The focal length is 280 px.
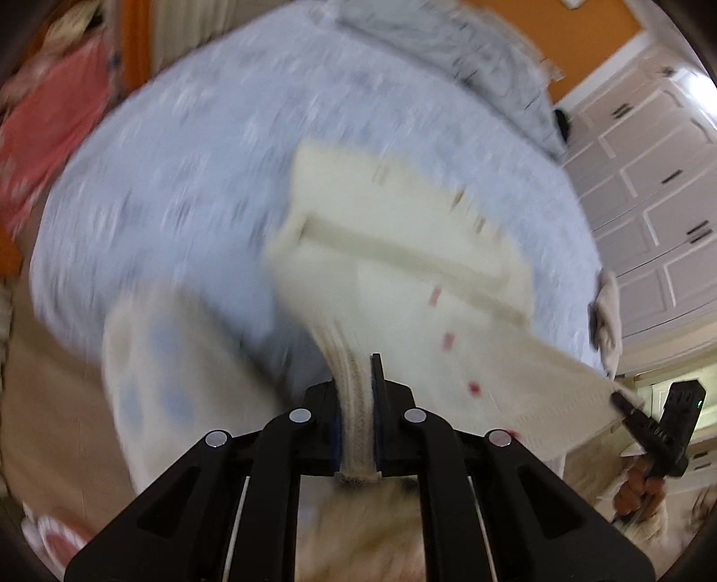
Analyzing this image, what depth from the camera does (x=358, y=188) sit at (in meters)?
0.398

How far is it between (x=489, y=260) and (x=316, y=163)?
0.343 metres

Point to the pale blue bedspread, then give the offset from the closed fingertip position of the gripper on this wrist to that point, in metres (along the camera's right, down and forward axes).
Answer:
[179,188], offset (-0.248, -0.178, 0.178)

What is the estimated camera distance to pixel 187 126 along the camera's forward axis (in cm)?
33.9

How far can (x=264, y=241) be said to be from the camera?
338 mm

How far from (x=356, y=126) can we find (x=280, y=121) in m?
0.159

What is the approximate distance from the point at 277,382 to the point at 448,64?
4.323ft

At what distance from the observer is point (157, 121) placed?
318 millimetres

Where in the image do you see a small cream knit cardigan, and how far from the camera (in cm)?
(403,251), 38.0 cm

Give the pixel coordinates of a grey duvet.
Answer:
[448, 49]

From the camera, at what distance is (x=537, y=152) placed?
104.8 centimetres

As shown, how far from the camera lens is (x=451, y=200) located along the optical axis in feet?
1.621

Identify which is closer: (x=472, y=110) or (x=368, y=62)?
(x=368, y=62)

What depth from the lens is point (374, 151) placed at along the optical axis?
0.484 metres

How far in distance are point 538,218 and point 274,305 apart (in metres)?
0.810

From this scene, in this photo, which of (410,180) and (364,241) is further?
(410,180)

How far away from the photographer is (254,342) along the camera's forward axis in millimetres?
294

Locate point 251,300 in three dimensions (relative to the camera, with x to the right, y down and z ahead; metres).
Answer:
(-0.125, 0.010, 0.309)

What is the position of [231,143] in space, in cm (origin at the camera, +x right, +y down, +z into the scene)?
(-20.3, -23.7, 36.2)

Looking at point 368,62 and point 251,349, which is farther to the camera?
point 368,62
